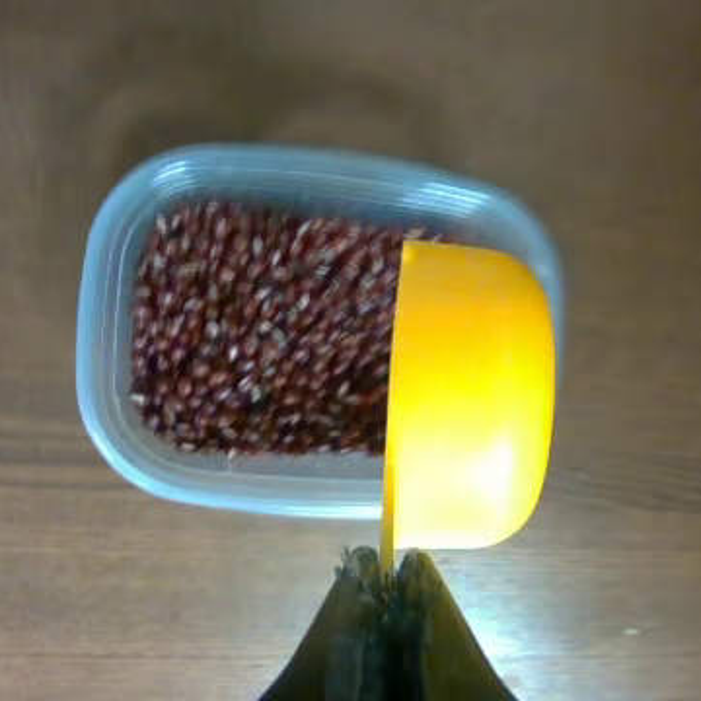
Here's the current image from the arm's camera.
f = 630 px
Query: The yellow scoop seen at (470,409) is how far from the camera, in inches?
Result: 3.7
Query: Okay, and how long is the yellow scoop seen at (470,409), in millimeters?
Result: 49
